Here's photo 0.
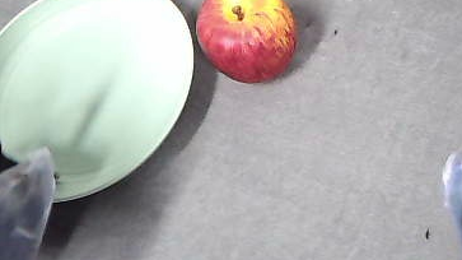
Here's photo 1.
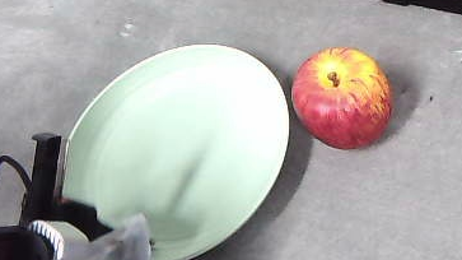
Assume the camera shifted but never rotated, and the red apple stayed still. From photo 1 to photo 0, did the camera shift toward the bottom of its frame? yes
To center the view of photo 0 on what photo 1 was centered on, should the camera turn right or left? left
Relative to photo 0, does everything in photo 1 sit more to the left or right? right
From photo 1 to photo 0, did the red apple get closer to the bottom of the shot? no
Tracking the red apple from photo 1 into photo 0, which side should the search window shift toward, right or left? left
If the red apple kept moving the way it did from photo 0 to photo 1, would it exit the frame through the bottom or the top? the bottom
